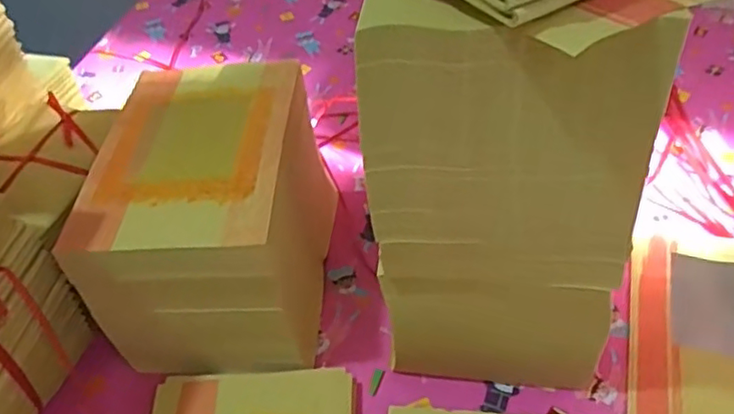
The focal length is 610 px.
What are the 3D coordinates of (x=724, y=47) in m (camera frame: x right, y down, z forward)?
(0.480, -0.215, 0.823)

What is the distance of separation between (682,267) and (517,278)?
0.26 meters

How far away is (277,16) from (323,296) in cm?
53.5

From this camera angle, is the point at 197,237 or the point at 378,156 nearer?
the point at 378,156

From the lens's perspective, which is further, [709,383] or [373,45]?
[709,383]

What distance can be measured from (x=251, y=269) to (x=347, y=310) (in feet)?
0.52

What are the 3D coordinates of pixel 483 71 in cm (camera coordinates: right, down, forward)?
(6.1, -7.0, 31.9)

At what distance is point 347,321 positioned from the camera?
1.897ft

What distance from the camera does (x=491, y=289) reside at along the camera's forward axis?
437 millimetres

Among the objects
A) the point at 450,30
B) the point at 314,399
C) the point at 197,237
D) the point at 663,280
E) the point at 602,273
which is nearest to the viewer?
the point at 450,30

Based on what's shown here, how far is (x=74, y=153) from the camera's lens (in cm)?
56.2

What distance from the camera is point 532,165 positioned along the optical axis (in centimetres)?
35.2

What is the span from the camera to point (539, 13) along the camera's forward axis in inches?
11.43

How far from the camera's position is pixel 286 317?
500 millimetres

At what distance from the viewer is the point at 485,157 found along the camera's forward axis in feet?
1.16

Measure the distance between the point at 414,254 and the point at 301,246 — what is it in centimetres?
15.5

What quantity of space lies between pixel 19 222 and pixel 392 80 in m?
0.31

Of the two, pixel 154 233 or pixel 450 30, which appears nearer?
pixel 450 30

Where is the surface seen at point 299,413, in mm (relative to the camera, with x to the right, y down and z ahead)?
(-54, 166, 492)

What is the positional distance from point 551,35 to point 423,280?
8.12 inches

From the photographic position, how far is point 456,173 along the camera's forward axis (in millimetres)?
363

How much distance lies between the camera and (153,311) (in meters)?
0.49

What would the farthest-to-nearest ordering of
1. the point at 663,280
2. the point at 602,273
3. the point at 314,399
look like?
the point at 663,280 > the point at 314,399 > the point at 602,273
